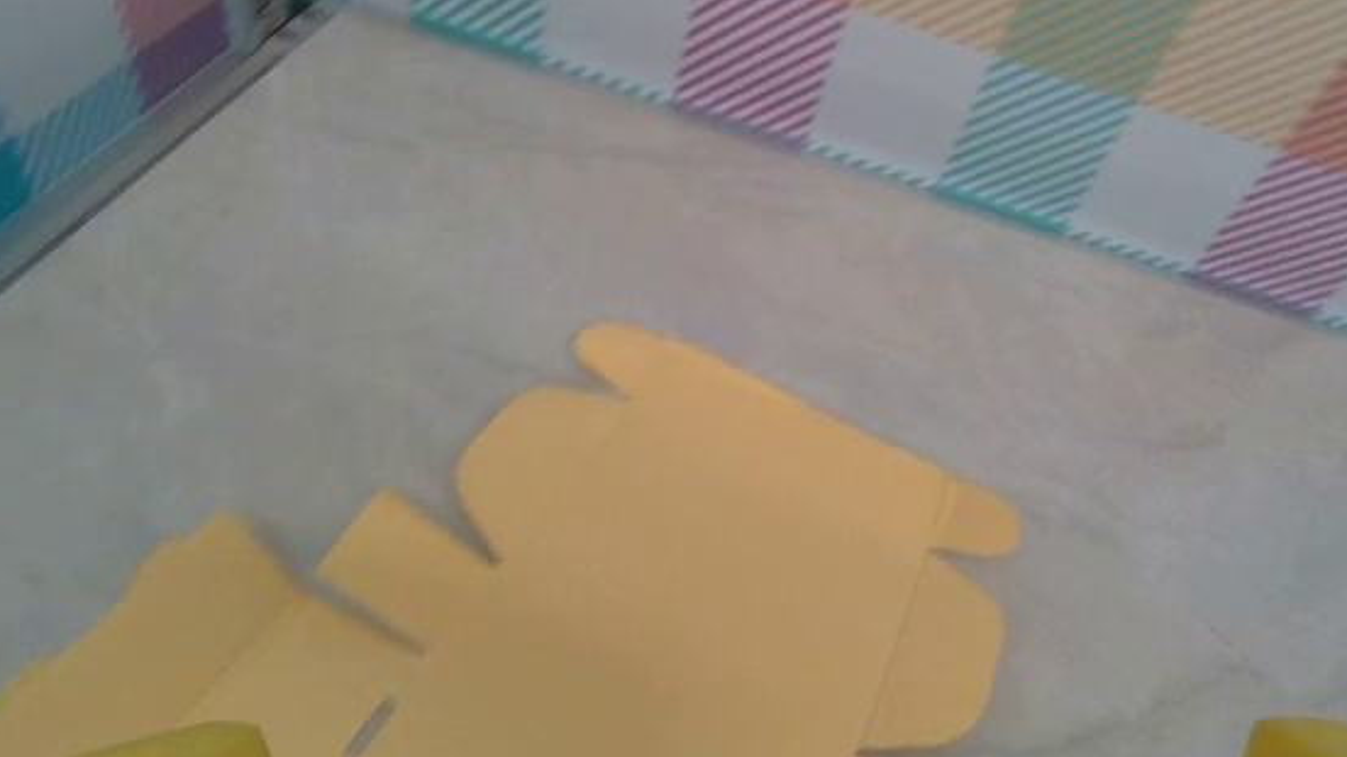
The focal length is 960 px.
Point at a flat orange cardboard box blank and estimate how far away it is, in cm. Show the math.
Position in the image: (691, 655)
Edges: (52, 660), (996, 660)
Size in the image = 996 - 52 = 944 px
Actual size ~ 31.3 cm
Depth = focal length * actual size / size in the image = 960 * 31.3 / 944 = 31.8 cm
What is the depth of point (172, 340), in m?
0.375
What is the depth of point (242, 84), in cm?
49.9
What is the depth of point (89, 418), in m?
0.345
